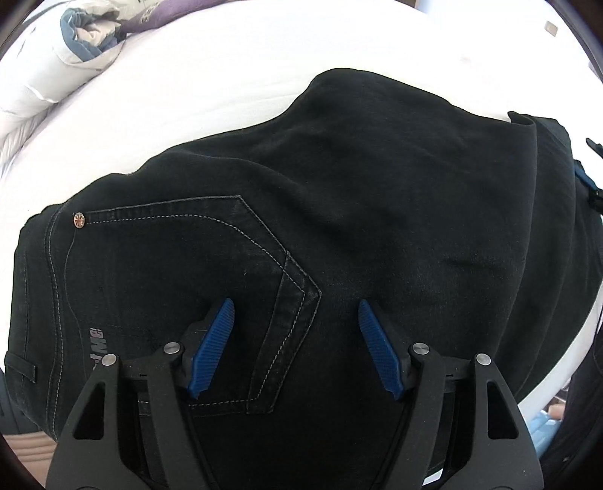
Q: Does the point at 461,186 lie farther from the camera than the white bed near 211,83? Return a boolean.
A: False
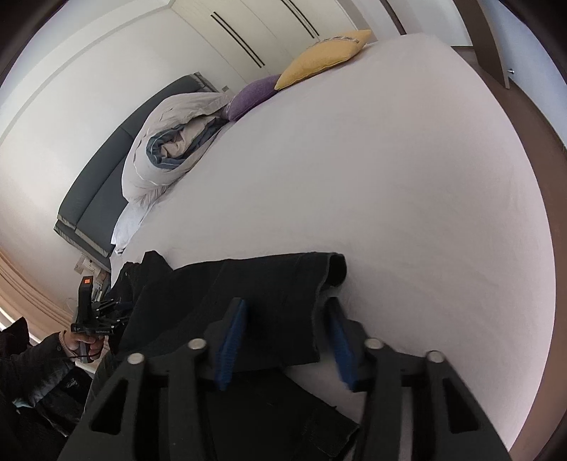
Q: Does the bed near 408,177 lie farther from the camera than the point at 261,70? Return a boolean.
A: False
